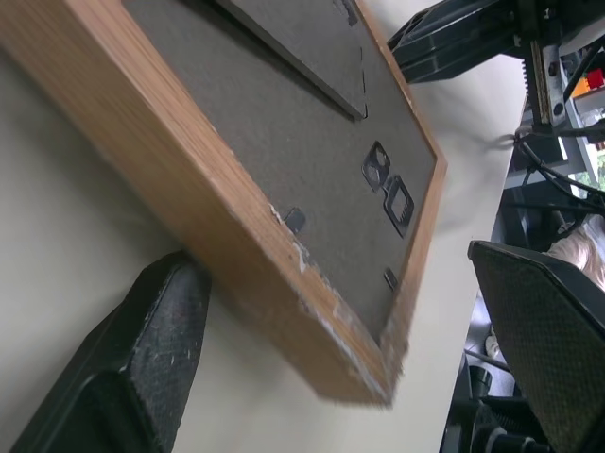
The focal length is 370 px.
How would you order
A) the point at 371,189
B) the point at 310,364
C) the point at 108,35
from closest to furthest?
1. the point at 108,35
2. the point at 310,364
3. the point at 371,189

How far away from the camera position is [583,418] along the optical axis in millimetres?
62

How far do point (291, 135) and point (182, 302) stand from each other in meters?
0.052

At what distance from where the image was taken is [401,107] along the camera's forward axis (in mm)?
164

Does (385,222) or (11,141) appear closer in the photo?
(11,141)

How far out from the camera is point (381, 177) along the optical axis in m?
0.134

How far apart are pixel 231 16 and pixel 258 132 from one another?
0.032 m

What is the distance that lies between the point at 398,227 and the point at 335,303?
0.199ft

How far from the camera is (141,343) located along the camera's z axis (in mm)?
60

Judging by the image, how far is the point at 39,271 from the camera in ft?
0.253

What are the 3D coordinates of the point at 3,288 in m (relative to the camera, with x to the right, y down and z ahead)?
(-0.060, 0.012, 0.073)

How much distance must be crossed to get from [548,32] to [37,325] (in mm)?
223

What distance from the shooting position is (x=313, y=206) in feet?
0.327

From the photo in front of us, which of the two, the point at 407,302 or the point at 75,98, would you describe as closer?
the point at 75,98

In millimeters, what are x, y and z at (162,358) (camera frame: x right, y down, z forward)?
(-25, 23, 65)

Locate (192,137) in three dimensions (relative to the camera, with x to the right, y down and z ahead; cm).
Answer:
(-2.1, -1.7, 7.0)

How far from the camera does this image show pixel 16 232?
7.5cm

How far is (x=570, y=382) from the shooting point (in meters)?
0.063

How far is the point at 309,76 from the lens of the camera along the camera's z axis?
112 mm

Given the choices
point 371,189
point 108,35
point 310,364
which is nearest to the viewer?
point 108,35

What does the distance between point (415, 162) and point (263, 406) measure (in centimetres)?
11.6

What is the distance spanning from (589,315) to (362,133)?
0.088m

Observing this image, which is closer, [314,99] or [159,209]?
[159,209]
